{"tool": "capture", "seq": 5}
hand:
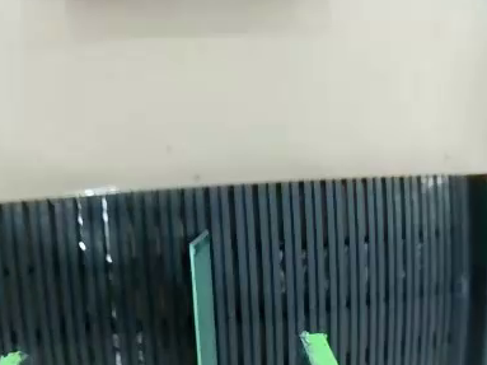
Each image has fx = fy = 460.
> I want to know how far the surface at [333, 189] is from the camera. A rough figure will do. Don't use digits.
Twelve inches
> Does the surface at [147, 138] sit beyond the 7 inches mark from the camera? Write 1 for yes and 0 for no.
1
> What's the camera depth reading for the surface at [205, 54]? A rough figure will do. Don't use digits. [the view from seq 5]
Twelve inches
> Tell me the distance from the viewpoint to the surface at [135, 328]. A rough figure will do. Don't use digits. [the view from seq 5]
Ten inches
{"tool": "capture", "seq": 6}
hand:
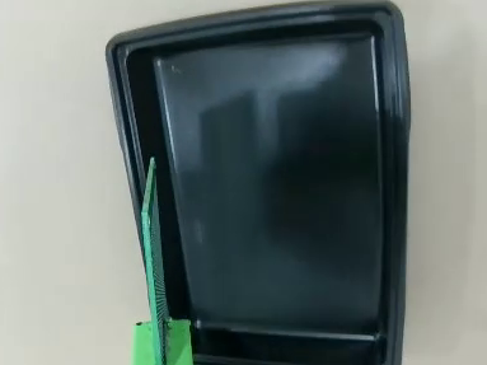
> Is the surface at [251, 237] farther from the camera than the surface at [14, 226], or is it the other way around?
The surface at [14, 226]
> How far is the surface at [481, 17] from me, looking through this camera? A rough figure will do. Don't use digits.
Eight inches
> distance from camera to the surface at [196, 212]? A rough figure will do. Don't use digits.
Ten inches
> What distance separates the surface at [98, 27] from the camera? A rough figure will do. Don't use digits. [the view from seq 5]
Eleven inches
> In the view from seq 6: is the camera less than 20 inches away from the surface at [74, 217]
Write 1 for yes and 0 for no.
1
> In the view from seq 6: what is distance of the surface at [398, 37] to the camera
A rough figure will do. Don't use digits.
Seven inches
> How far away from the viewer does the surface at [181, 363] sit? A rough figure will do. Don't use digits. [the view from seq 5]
Eleven inches
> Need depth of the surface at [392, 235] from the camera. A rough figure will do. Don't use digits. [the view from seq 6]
Eight inches
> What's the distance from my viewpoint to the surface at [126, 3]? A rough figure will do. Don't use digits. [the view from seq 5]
Twelve inches
